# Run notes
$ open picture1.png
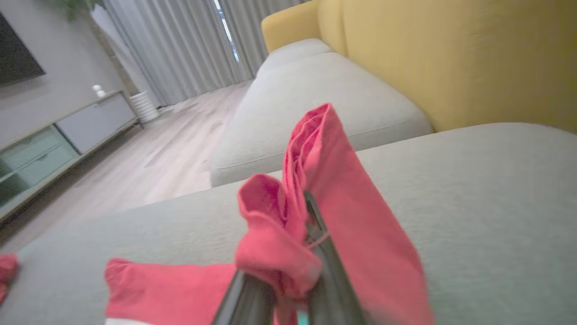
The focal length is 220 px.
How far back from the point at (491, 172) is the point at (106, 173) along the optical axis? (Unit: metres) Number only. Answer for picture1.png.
1.575
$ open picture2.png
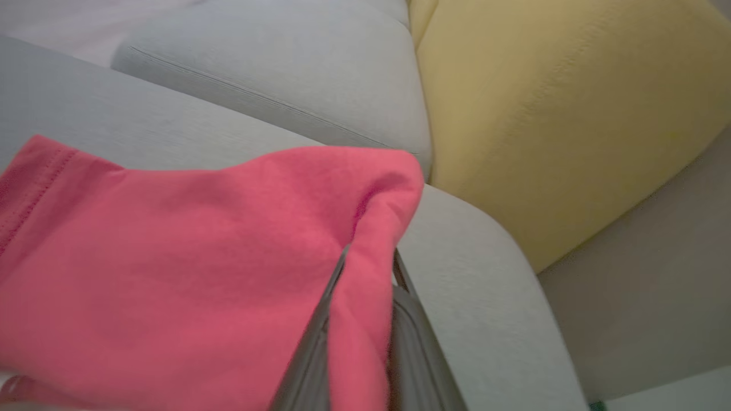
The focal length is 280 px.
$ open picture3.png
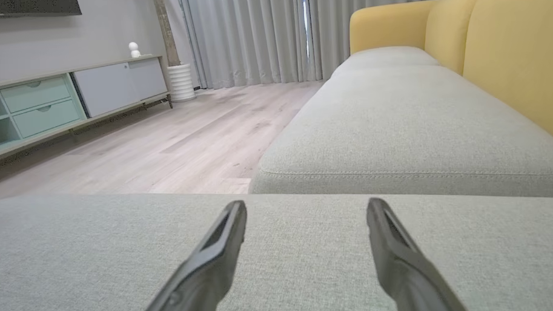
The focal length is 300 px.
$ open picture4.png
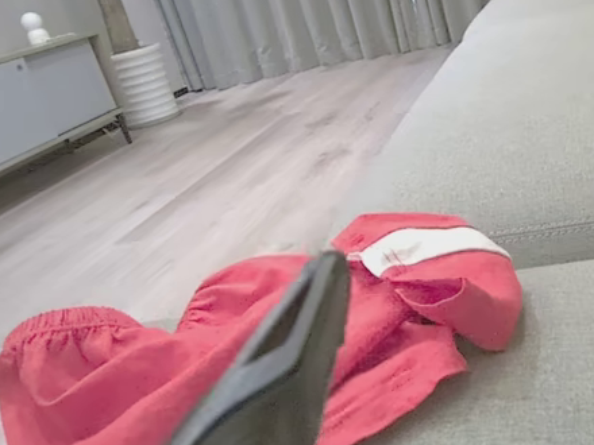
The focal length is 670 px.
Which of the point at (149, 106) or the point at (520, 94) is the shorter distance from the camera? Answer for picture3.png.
point at (520, 94)
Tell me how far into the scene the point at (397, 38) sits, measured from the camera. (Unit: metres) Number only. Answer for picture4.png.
3.680
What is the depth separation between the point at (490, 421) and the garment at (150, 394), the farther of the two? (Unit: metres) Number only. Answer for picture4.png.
0.045
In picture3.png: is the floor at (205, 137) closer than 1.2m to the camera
No.
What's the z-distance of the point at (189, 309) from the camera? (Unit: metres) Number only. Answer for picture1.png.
0.173
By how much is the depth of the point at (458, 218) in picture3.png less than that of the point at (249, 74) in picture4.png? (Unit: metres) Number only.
3.829
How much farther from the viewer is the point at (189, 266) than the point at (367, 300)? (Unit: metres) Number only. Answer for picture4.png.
1.307
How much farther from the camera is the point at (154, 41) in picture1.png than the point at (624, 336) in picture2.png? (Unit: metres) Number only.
2.638
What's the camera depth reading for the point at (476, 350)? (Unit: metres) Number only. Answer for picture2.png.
0.221
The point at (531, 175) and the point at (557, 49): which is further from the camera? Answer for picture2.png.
point at (531, 175)
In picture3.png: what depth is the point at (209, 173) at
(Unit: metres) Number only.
1.416
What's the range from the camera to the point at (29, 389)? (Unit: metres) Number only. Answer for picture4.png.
0.337
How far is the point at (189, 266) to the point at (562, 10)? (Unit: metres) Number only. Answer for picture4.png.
1.024
